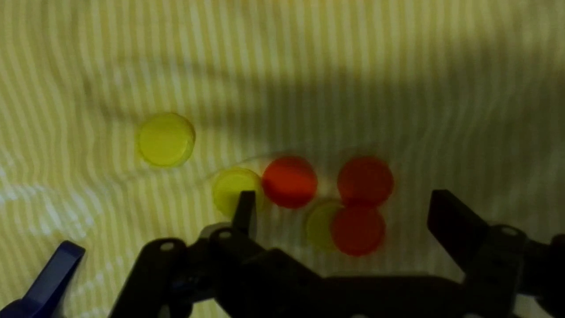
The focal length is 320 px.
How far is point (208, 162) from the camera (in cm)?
19.0
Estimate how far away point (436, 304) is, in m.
0.09
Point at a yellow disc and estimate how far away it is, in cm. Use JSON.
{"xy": [229, 187], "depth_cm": 19.4}
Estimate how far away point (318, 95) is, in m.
0.18
